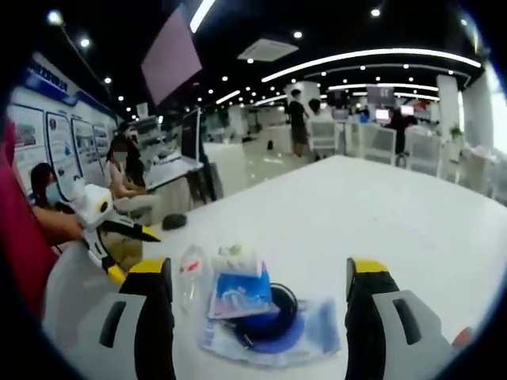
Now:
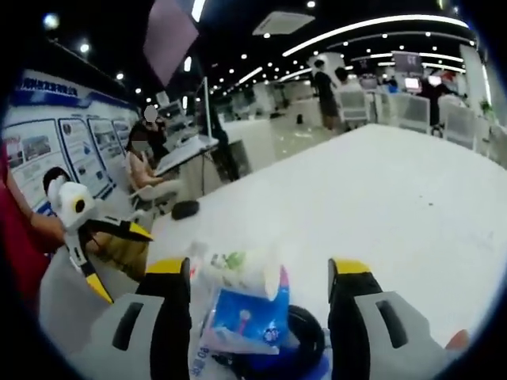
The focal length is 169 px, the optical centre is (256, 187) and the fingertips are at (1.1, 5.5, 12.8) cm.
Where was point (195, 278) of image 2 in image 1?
[198, 269]
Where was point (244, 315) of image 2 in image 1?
[241, 290]
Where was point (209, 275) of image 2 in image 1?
[216, 261]
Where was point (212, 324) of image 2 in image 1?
[216, 300]
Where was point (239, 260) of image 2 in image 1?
[239, 250]
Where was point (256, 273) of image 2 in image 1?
[250, 256]
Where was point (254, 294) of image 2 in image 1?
[247, 275]
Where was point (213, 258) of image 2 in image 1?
[219, 250]
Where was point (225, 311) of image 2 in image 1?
[227, 289]
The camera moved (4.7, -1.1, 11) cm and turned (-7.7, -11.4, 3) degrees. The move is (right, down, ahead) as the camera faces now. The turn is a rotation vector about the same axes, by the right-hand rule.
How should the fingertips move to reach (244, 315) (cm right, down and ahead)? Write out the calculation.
Same point in image 1: (241, 290)
Lens distortion: too large to triangulate
Depth by eye ≈ 15.4 cm
Right of the camera ≈ -1.4 cm
Down from the camera ≈ 14.9 cm
From the fingertips = (right, down, depth) - fingertips = (-1.4, 14.9, 15.4) - (1.1, 5.5, 12.8) = (-2.5, 9.4, 2.6) cm
If I closed now, would that point be between the fingertips? no
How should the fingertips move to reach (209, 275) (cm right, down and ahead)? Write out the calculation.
Same point in image 1: (216, 261)
Lens distortion: large, but it mostly cancels out here
With the camera's turn undone = (216, 261) rotated by (7.7, 11.4, -3) degrees = (254, 235)
Shift in x = 254 - 209 = 45 px
Pixels from centre = 254 - 256 = -2 px
Depth = (focal length × move right - pixels from centre × move ahead) / shift = (169 × 4.7 - (-2) × 11) / 45 = (794.3 - (-22)) / 45 = 816.3 / 45 = 18.1 cm
Right of the camera ≈ -5.8 cm
Down from the camera ≈ 10.7 cm
From the fingertips = (right, down, depth) - fingertips = (-5.8, 10.7, 18.1) - (1.1, 5.5, 12.8) = (-6.9, 5.2, 5.3) cm
If I closed now, would that point be between the fingertips? no
